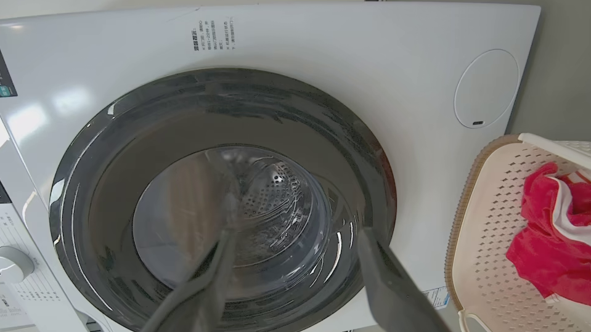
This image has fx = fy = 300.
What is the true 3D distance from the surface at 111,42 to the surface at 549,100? 56.7cm.
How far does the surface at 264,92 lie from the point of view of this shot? 34.6cm.
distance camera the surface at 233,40 35.3cm.
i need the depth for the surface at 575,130 39.4cm.
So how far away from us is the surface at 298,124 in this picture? 37.6cm.
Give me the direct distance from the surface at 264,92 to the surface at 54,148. 27.0cm.
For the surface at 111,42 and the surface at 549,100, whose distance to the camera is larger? The surface at 549,100.
